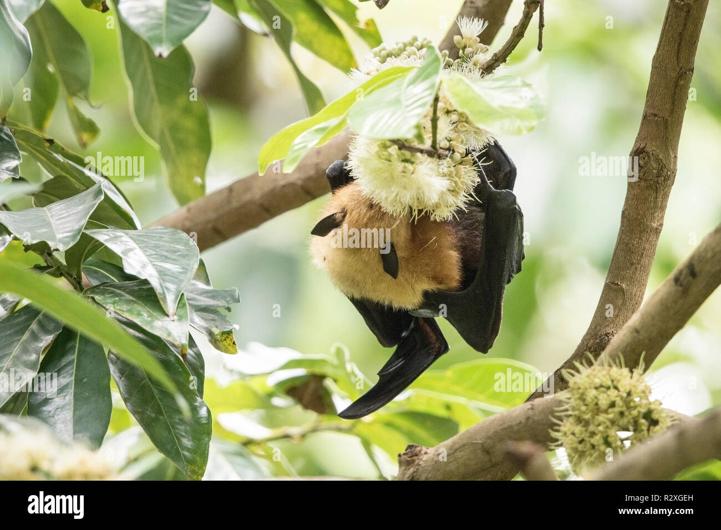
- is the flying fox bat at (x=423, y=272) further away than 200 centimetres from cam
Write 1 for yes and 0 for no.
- 0
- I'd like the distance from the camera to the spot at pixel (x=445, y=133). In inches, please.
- 26.7 inches
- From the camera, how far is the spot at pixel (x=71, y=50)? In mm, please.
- 1057 millimetres
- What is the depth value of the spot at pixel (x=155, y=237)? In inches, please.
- 28.3 inches
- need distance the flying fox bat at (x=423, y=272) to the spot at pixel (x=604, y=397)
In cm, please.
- 27.6 centimetres
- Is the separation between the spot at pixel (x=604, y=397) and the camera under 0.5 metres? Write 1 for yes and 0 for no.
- 0
